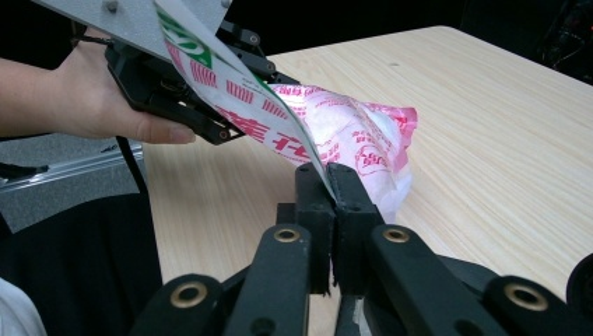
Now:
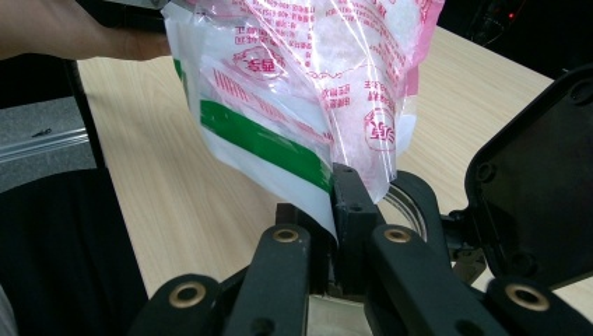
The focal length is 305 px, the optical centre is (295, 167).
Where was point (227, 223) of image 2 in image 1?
hidden
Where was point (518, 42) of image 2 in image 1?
out of view
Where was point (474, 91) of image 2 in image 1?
[555, 130]
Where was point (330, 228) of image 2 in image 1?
moved
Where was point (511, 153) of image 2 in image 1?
out of view
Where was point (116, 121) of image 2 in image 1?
[165, 160]
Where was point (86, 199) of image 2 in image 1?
[133, 234]
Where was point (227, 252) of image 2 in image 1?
hidden
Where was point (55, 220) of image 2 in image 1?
[104, 254]
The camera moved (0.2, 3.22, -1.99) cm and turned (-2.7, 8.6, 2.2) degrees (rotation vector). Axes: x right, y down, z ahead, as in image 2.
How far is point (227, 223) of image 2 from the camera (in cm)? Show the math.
Same point in image 1: hidden, so can't triangulate
Depth ≈ 23.7 cm
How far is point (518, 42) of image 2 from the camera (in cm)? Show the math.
Same point in image 1: out of view, so can't triangulate
Depth ≈ 163.8 cm
